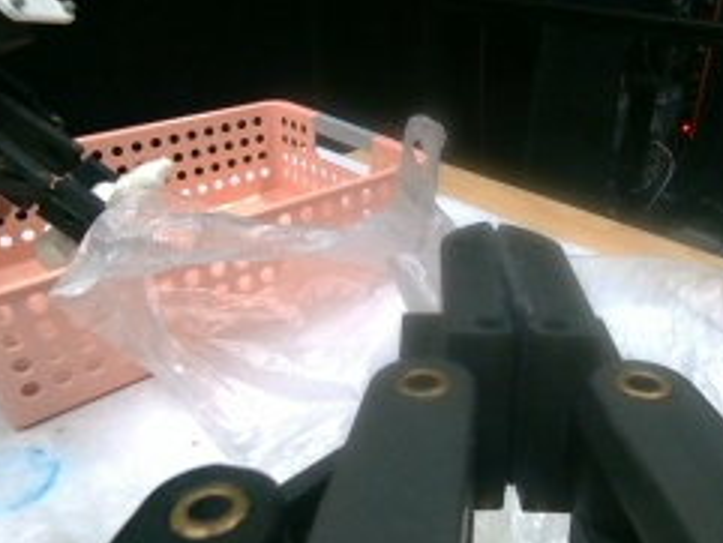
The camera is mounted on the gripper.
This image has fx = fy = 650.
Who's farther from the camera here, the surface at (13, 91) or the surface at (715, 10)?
surface at (715, 10)

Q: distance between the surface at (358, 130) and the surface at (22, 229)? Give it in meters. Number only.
0.25

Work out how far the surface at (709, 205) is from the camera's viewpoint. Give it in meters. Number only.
1.89

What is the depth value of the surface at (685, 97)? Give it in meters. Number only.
1.86

